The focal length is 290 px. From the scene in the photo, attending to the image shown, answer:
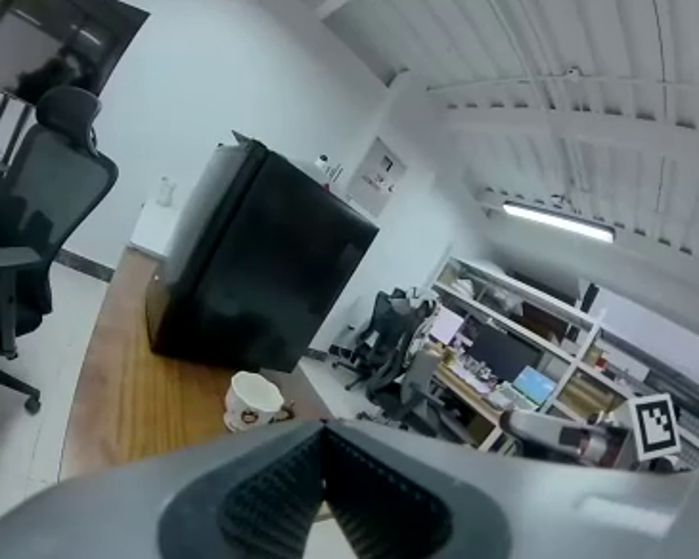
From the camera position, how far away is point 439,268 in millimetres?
3672

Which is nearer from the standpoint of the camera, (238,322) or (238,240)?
(238,240)

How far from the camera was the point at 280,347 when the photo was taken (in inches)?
27.43

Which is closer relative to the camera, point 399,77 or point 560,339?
point 399,77

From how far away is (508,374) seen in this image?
2.42m

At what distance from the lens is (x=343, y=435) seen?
0.314ft

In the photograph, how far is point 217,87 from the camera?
1665 mm

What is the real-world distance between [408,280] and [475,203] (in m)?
1.48

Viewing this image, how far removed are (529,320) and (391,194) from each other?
3413mm

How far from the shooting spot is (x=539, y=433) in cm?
24.5

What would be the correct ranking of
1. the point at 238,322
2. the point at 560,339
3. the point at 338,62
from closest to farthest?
the point at 238,322
the point at 338,62
the point at 560,339

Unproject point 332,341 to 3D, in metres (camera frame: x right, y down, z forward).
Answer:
(-0.173, 0.651, 2.971)

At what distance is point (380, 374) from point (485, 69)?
2.43 metres

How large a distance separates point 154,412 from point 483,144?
11.253ft

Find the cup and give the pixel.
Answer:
(255, 401)

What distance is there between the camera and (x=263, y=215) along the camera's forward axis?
535 millimetres

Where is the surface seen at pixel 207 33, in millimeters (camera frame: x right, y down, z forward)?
(-919, -1708, 1478)

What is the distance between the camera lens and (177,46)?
1.41m
